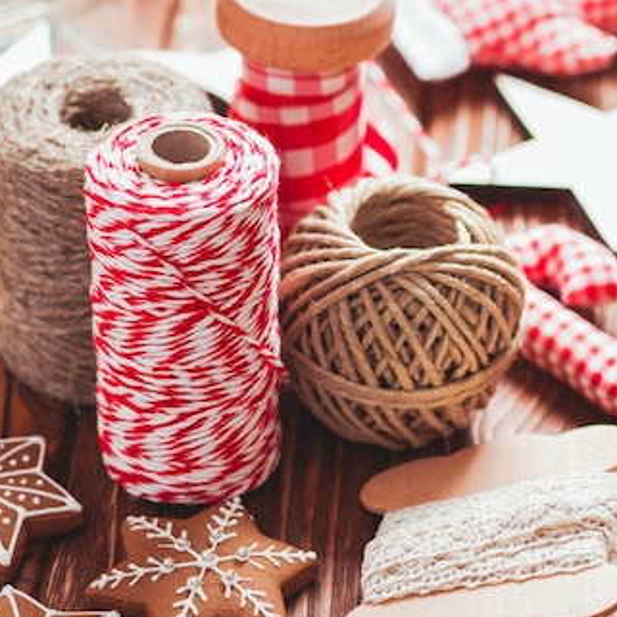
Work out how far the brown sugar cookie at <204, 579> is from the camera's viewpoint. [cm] 67.0
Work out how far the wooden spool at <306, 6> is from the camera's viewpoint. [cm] 70.0
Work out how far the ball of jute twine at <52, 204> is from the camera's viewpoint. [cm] 68.4
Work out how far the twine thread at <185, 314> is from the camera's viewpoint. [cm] 65.1
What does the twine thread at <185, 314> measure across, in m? 0.052
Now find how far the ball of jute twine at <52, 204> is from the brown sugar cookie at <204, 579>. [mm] 118
